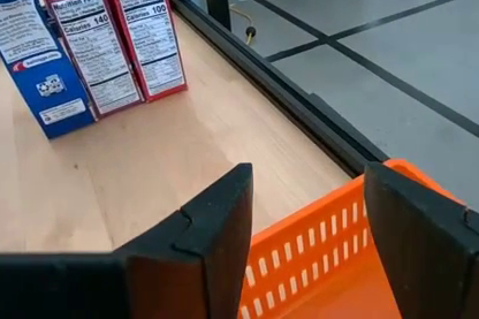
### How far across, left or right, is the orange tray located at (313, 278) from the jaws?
Right by 0.5 inches.

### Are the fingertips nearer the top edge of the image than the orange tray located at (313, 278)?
Yes.

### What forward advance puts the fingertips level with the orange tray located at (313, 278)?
2.3 inches.

